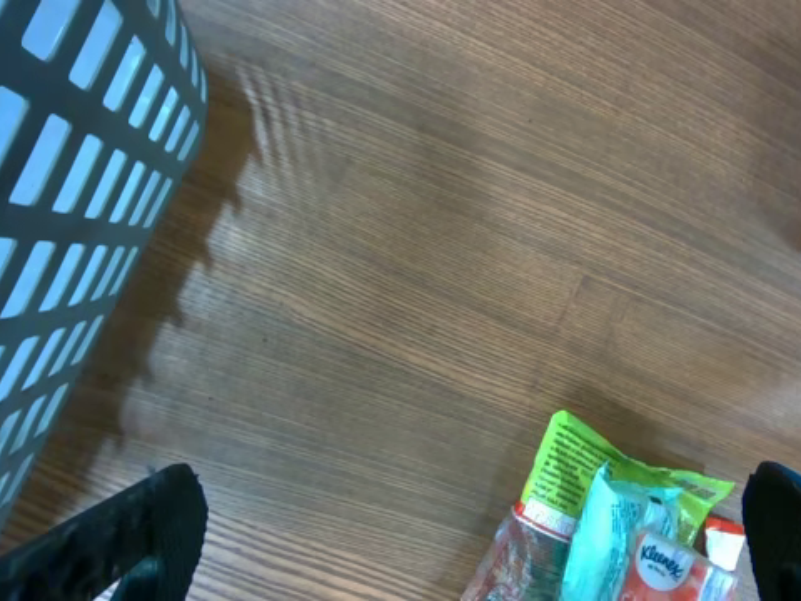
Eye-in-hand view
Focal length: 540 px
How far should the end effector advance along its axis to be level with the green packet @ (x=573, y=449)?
The remaining forward travel before the fingers are even with the green packet @ (x=573, y=449) is 0.190 m.

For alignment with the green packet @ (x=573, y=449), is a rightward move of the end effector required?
Yes

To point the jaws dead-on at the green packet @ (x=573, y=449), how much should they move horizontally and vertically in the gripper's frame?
To center the green packet @ (x=573, y=449) on the tool axis, the gripper moves 0.059 m right and 0.158 m down.

